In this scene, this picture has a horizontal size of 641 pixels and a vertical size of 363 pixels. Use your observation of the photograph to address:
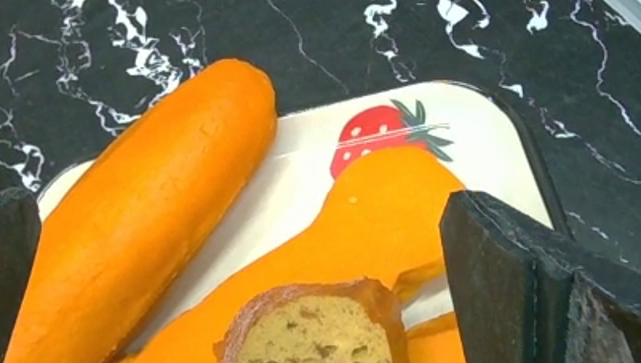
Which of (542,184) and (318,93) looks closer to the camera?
(542,184)

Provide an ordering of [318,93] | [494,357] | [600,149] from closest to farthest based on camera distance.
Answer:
[494,357], [600,149], [318,93]

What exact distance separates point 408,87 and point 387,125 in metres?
0.025

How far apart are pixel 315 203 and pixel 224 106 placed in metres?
0.068

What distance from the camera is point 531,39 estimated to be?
1.273 feet

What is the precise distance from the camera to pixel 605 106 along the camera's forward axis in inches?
14.37

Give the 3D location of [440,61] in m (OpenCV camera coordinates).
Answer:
(0.066, -0.068, 0.389)

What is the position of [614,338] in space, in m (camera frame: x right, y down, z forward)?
(0.033, 0.018, 0.082)

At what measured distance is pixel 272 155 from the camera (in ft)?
1.186

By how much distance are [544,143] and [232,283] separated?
17.3cm

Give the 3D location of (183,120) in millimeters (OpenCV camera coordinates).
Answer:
(-65, -29, 322)

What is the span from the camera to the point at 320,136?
1.194 feet

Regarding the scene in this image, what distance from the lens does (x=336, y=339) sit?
0.258 meters

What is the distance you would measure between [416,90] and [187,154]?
0.127 meters

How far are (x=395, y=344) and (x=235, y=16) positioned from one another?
24.2 centimetres

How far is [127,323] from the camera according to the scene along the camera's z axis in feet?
1.015

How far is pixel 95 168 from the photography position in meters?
0.326

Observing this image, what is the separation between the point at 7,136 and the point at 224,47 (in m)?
0.141

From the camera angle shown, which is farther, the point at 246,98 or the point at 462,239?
the point at 246,98

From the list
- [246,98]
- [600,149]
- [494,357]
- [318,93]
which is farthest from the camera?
[318,93]

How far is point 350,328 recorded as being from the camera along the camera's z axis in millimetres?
257

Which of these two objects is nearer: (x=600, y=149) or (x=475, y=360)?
(x=475, y=360)

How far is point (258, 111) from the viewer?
329 mm
